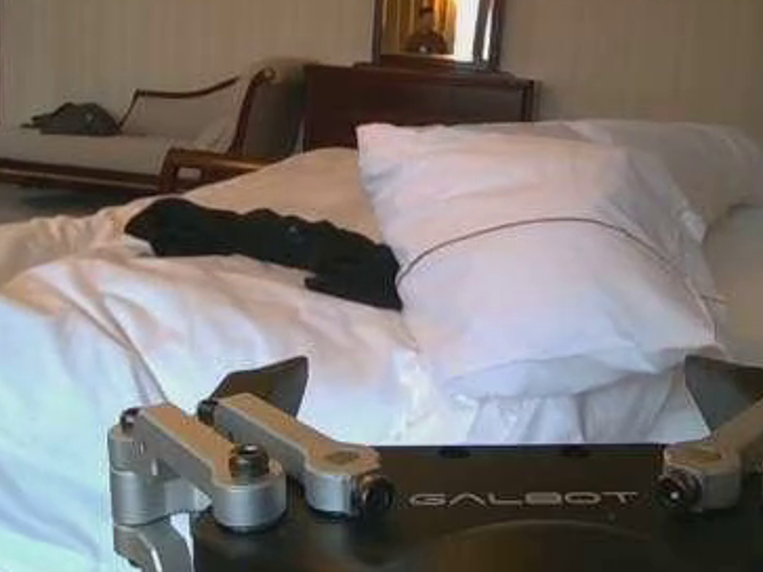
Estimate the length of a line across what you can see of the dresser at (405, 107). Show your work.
Real size ≈ 111.2 cm
Edges: (305, 107), (532, 107)
Size in pixels = 532 - 305 = 227 px
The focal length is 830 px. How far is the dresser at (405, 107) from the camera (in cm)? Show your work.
Distance from the camera = focal length × real size / size in pixels = 830 × 111.2 / 227 = 406.6 cm
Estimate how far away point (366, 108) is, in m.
4.023
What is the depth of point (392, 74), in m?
3.980
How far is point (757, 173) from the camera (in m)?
2.086
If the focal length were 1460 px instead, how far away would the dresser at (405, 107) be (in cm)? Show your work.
Distance from the camera = focal length × real size / size in pixels = 1460 × 111.2 / 227 = 715.2 cm
